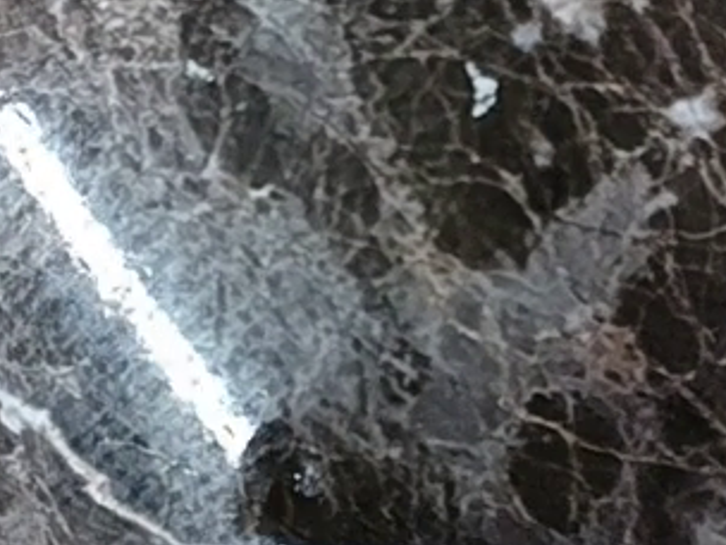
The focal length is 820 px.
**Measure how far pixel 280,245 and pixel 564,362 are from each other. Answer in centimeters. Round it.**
They're about 4 cm apart.

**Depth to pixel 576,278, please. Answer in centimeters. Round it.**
Estimated at 10 cm.

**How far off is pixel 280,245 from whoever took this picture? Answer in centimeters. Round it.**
Estimated at 10 cm.

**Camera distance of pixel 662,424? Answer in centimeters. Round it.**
It's about 10 cm away.

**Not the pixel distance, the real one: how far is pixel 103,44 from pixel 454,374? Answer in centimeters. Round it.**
Looks like 6 cm.

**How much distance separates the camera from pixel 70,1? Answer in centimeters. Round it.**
It's about 10 cm away.

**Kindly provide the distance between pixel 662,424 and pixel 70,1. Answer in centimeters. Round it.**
Approximately 10 cm.

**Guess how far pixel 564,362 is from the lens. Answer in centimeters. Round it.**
The depth is 10 cm.

